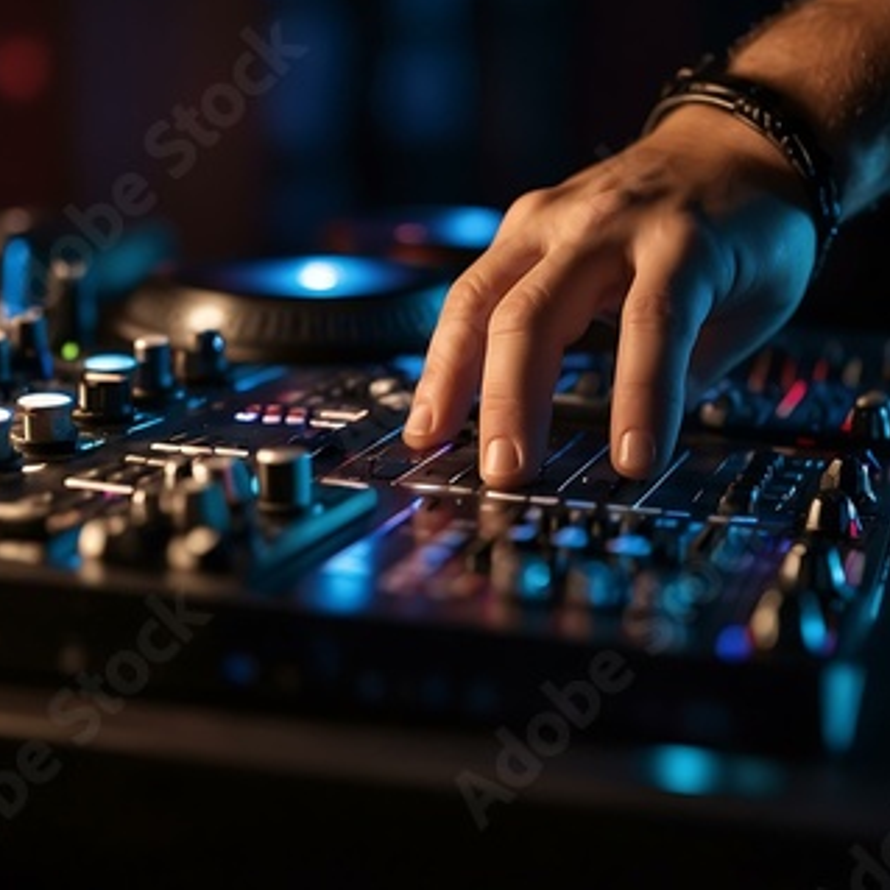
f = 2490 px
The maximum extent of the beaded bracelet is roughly 7.7 cm.
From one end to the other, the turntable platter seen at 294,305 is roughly 12.8 cm.
